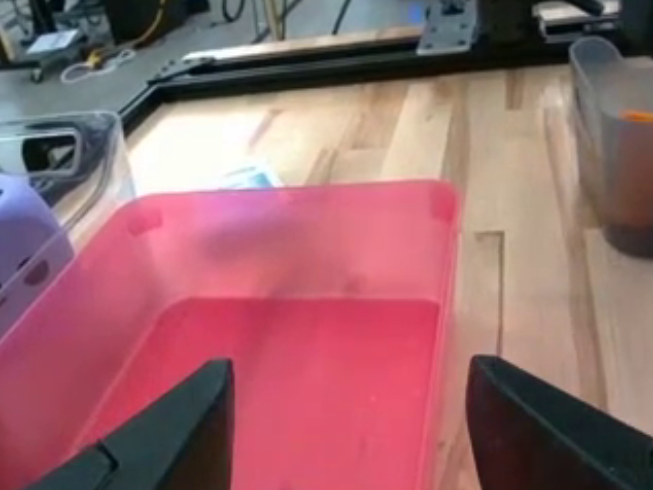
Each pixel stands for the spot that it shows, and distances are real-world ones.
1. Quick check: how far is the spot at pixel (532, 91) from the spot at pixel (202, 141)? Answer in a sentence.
They're about 29.3 centimetres apart.
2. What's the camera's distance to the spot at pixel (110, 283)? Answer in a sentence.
Its depth is about 34.6 centimetres.
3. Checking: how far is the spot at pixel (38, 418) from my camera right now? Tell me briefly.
Around 29.1 centimetres.
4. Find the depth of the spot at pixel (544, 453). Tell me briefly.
Approximately 8.0 centimetres.
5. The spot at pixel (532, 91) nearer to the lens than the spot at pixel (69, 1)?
yes
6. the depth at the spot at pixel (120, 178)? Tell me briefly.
37.5 centimetres, roughly.
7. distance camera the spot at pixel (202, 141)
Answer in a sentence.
It's 61.7 centimetres away.
